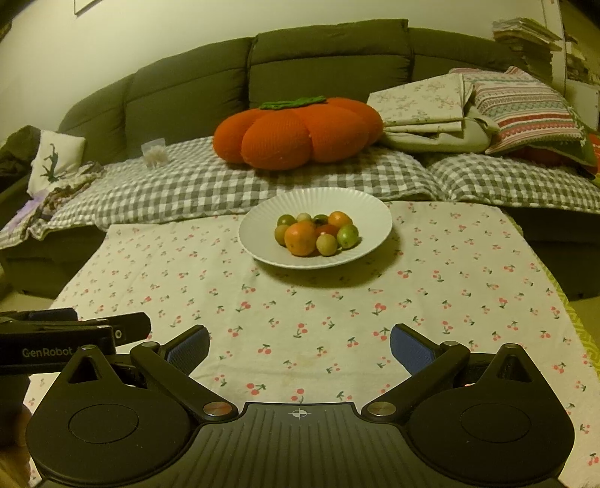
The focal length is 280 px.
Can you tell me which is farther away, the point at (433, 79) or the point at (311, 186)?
The point at (433, 79).
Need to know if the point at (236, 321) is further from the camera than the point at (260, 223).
No.
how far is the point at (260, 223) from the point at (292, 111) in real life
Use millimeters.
~242 millimeters.
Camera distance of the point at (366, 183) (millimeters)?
~473 millimeters.
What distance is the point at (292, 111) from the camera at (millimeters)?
~483 millimeters.
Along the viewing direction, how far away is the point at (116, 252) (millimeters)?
~467 millimeters.
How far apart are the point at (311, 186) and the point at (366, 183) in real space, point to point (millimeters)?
~99 millimeters.
